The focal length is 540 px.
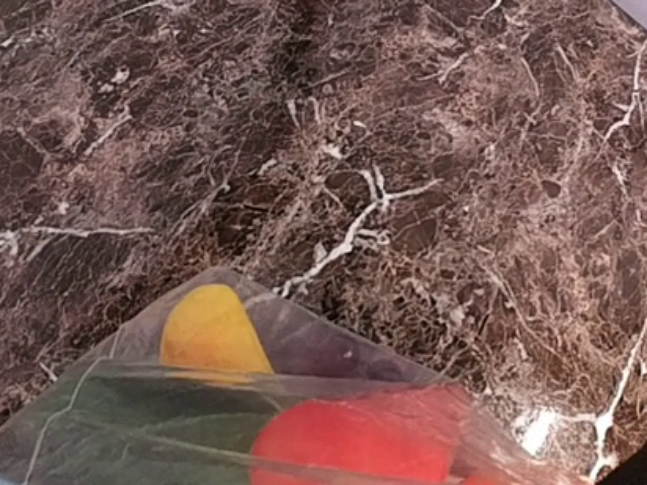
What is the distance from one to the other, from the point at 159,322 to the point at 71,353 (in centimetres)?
5.7

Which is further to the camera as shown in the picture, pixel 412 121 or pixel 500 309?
pixel 412 121

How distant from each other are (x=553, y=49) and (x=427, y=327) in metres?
0.299

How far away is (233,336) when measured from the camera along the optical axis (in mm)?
302

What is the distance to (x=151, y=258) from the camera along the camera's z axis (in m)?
0.316

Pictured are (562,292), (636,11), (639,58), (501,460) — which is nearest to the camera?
(501,460)

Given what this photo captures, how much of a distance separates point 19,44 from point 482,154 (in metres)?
0.369

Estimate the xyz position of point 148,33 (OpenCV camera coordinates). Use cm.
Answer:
(-13.5, -16.0, 37.8)

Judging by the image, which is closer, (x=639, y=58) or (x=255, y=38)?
(x=255, y=38)

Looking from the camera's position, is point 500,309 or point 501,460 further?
point 500,309

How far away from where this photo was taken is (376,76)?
1.295ft

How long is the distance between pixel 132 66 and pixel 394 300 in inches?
9.82

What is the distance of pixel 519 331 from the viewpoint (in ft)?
1.103

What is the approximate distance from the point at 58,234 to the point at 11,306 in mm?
55

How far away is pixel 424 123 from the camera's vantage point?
1.264 feet

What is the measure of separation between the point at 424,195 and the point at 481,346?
0.108 metres

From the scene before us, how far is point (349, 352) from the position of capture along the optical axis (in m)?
0.313

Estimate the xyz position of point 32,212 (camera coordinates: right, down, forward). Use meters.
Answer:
(-0.188, -0.019, 0.313)

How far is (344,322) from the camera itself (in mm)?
321

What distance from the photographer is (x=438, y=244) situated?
350 mm

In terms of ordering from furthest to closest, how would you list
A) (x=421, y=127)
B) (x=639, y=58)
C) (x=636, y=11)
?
(x=636, y=11)
(x=639, y=58)
(x=421, y=127)

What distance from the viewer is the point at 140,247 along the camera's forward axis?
0.317 m

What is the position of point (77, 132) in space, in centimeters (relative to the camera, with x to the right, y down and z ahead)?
(-16.8, -7.5, 33.8)
